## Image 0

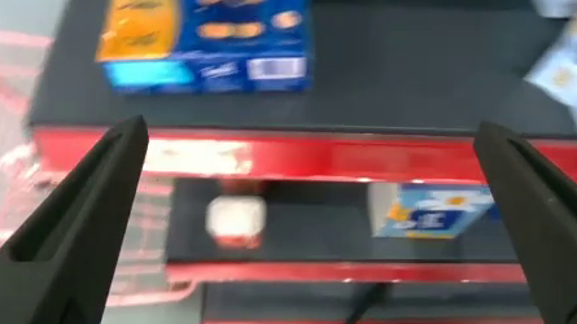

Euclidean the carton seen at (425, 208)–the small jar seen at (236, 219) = 28.8 cm
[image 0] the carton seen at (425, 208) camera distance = 62.1 cm
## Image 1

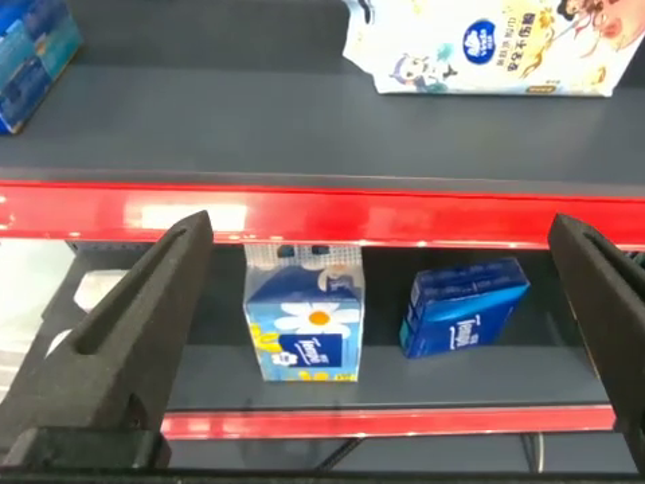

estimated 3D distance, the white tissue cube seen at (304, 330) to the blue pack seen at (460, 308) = 20.8 cm
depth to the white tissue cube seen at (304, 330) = 54.1 cm
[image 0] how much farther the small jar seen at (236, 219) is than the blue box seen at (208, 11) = 34.0 cm
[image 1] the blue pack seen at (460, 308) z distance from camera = 57.9 cm
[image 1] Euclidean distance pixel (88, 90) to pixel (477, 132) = 32.3 cm
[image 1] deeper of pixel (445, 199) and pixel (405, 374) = Pixel (405, 374)
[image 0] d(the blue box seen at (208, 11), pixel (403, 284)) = 94.8 cm
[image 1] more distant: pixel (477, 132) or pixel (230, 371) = Pixel (230, 371)
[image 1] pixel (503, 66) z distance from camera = 35.0 cm
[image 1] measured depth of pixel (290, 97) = 37.4 cm
